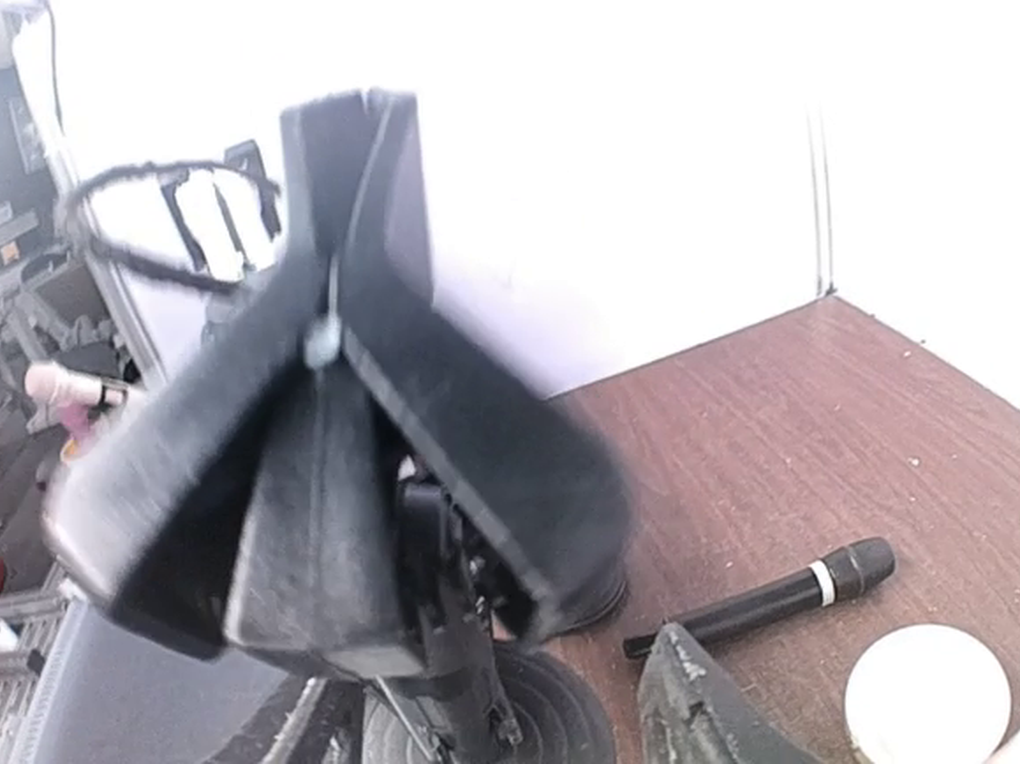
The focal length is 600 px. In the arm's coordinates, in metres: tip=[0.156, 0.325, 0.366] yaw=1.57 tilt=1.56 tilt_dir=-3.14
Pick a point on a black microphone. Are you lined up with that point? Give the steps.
Black microphone: at (848, 571)
Spot straight below the gripper: (501, 657)
Gap right in the image: about 0.215 m
Gap up in the image: about 0.221 m
Image right, in the arm's axes = (cos(yaw), sin(yaw)) = (cos(1.57), sin(1.57)) = (0.001, 1.000)
Image up, in the arm's axes = (-sin(yaw), cos(yaw)) = (-1.000, 0.001)
Move = gap right * image right + gap up * image up = 0.215 * (0.001, 1.000) + 0.221 * (-1.000, 0.001) = (-0.221, 0.215) m
Target = tip + move = (0.156, 0.325) + (-0.221, 0.215) = (-0.065, 0.540) m
Distance to move = sqrt((-0.221)^2 + 0.215^2) = 0.308 m
Lined up (within 0.02 m)? 0.308 >= 0.02, so no
